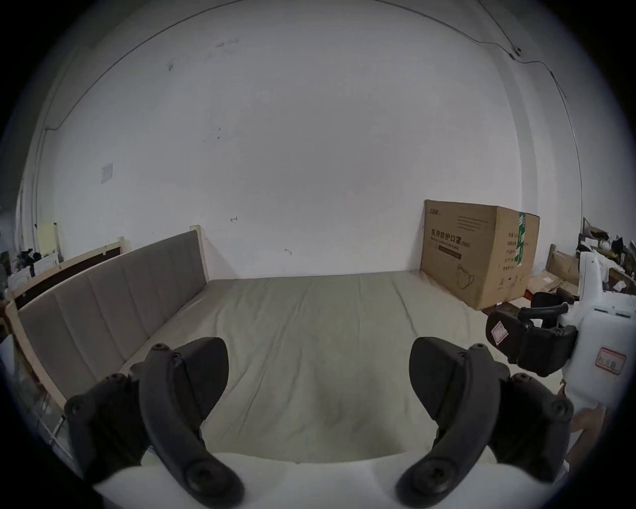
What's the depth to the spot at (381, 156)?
approximately 102.6cm
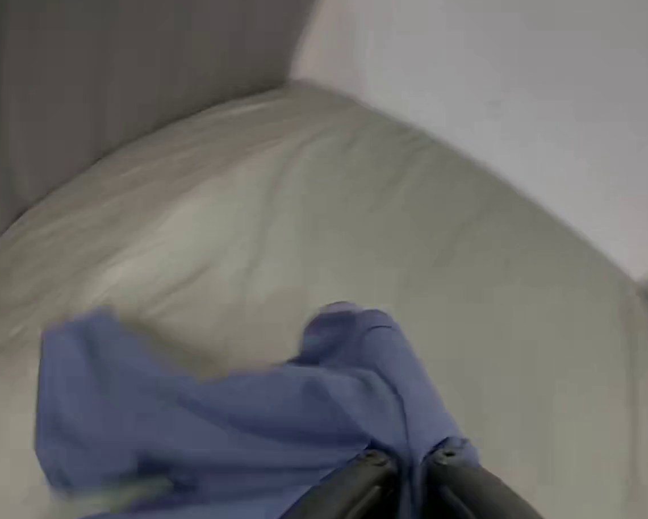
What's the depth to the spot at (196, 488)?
approximately 20.5cm
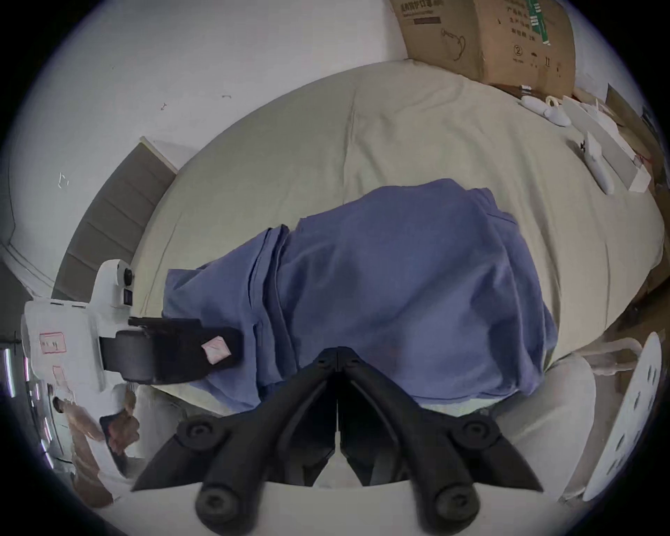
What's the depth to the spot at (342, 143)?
approximately 27.9cm
